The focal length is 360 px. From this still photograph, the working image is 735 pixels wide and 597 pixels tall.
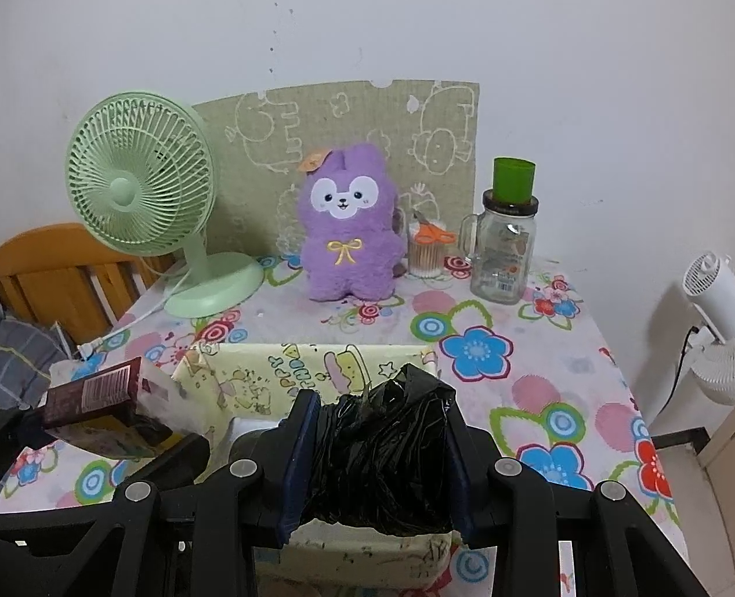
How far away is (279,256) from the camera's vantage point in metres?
0.612

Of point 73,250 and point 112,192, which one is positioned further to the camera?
point 73,250

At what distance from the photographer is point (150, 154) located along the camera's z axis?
12.19 inches

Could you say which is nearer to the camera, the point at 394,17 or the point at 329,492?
the point at 329,492

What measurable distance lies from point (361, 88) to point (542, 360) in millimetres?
435

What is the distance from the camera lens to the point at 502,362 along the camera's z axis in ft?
1.207

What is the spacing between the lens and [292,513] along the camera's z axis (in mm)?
69

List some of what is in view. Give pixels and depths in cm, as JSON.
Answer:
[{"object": "tissue pack", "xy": [92, 393], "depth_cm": 10.8}]

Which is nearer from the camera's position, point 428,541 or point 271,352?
point 428,541

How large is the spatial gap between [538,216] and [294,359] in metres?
0.459

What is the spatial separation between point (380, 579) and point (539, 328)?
349 mm

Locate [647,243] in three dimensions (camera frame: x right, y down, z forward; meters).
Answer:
(0.520, -0.107, 0.511)

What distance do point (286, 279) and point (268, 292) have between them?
0.042m

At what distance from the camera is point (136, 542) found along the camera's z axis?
0.045 m

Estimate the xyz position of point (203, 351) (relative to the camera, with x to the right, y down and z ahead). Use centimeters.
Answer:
(-13.3, 4.2, 26.8)

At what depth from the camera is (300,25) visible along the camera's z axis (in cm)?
40.0

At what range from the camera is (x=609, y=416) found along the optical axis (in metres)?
0.287

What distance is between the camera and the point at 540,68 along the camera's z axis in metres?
0.396
